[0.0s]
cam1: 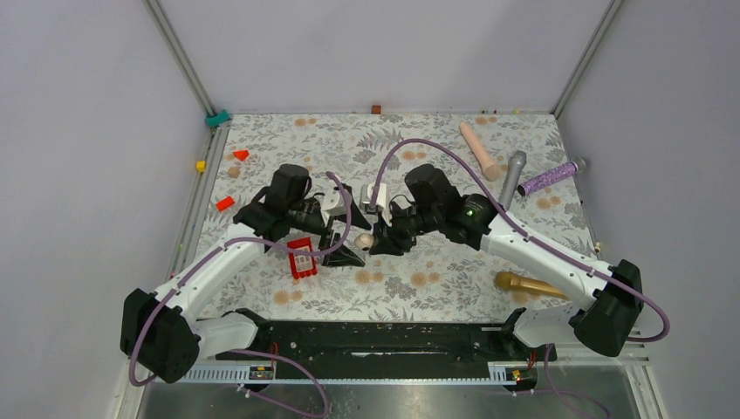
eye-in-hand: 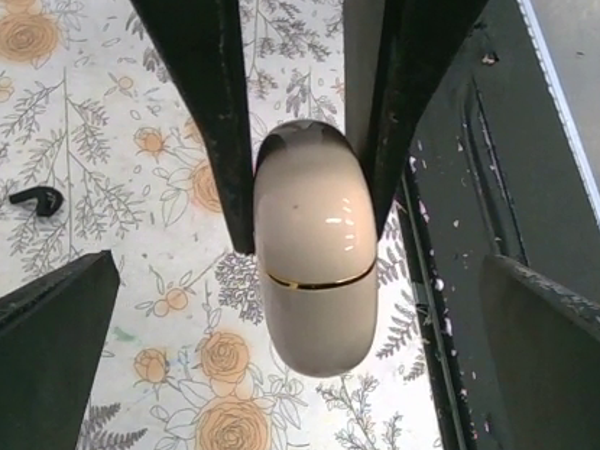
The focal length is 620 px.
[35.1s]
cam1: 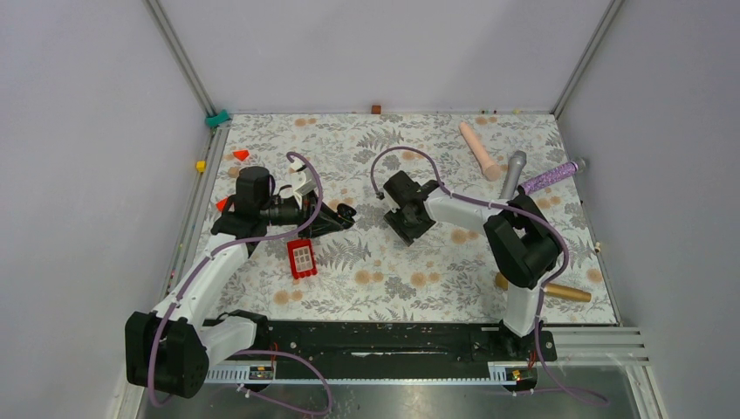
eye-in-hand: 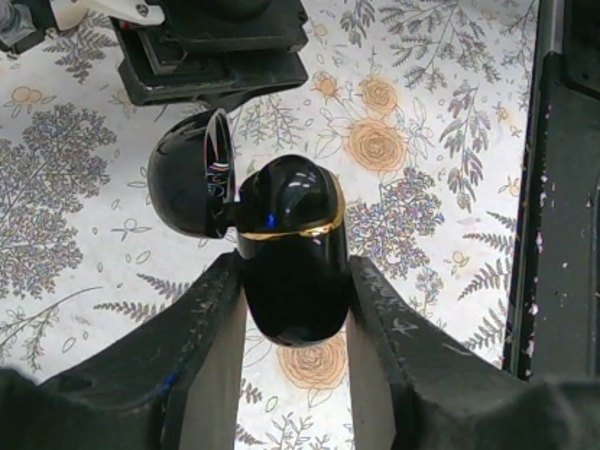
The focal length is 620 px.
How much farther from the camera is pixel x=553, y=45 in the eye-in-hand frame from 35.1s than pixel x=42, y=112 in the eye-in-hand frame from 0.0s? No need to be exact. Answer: 4 inches
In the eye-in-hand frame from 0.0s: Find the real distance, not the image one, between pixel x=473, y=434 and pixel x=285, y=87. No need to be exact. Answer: 10 inches
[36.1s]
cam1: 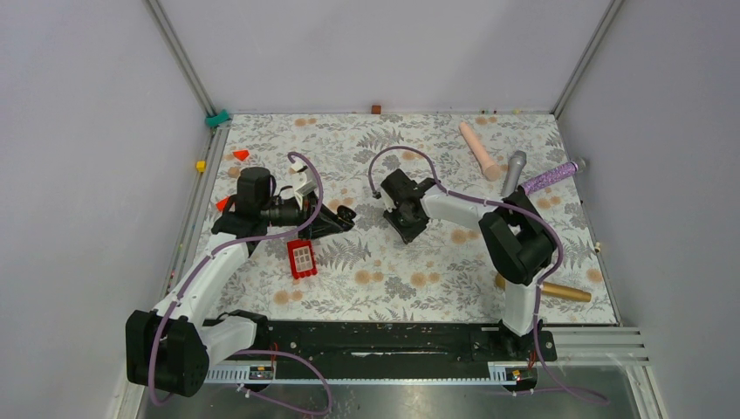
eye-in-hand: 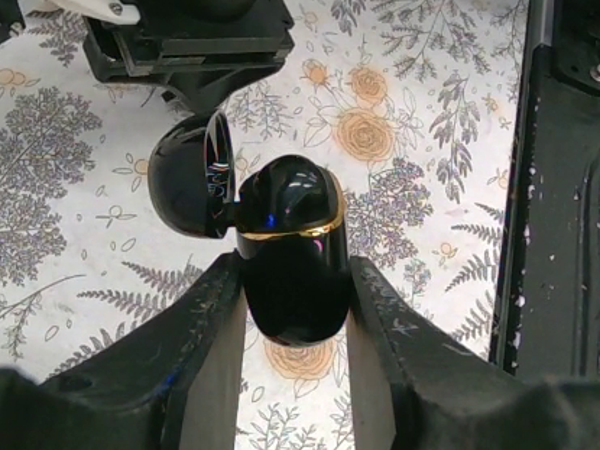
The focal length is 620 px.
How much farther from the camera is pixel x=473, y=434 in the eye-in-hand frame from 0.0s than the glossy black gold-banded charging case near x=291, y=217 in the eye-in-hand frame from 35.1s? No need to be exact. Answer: 9 inches
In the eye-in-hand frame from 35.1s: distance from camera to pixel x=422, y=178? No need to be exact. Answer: 16 inches
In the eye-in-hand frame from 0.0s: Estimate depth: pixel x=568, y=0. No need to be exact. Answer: 19 inches
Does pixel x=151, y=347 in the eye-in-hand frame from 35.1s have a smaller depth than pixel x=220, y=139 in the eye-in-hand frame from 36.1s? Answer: Yes
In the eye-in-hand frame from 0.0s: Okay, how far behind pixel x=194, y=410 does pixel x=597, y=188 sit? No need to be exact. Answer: 3 inches
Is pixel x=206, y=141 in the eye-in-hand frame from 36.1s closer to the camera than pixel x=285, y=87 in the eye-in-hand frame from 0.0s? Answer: Yes
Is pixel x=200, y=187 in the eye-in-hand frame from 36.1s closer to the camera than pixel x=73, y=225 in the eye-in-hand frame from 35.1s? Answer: Yes
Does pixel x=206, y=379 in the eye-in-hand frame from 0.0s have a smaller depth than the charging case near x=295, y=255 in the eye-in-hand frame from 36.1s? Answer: No
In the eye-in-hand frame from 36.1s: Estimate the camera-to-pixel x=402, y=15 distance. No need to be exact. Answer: 18 inches
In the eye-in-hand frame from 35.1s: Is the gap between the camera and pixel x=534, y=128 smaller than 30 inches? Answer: Yes
